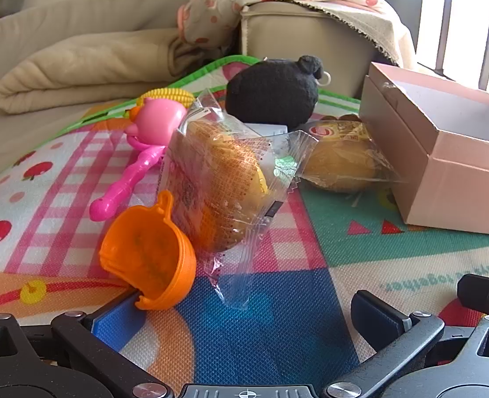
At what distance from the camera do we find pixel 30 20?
82.7cm

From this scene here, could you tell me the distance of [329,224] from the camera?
0.673ft

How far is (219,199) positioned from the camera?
14.0cm

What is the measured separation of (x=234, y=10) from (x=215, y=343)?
479mm

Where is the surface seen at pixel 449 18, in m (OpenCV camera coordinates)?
(1.899, -1.712, 2.300)

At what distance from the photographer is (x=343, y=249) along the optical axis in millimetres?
187

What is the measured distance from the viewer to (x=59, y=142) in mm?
300

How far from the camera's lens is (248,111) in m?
0.296

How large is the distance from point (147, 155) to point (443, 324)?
192 mm

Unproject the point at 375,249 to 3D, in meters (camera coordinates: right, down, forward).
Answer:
(0.079, 0.030, 0.187)

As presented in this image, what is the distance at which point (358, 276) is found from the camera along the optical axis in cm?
16.9

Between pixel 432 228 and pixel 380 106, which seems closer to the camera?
pixel 432 228

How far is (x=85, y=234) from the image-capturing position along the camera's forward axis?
0.190m

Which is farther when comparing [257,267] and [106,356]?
[257,267]

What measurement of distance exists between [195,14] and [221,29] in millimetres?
56

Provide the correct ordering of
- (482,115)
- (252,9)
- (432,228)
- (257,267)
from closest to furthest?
(257,267) → (432,228) → (482,115) → (252,9)

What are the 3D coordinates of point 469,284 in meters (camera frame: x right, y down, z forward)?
(0.119, 0.044, 0.141)

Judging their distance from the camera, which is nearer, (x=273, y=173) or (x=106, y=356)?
(x=106, y=356)

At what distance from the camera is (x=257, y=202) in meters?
0.141

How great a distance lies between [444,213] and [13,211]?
30.7 cm

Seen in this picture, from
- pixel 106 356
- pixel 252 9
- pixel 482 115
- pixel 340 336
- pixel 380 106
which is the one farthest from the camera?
pixel 252 9

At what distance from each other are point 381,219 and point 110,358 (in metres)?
0.190

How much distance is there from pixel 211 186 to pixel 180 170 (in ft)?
0.078
